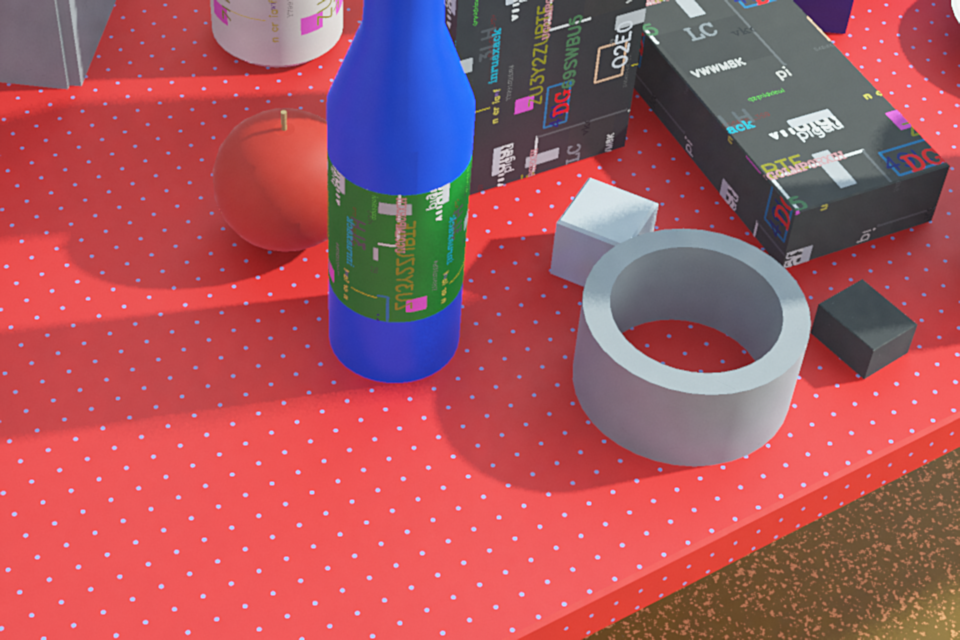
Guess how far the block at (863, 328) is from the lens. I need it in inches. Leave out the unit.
31.5
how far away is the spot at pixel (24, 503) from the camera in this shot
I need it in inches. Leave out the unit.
28.8
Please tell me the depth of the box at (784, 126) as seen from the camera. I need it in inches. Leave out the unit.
34.1
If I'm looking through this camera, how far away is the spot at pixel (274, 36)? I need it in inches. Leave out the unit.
36.0
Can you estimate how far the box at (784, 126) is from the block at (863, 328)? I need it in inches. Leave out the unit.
4.8
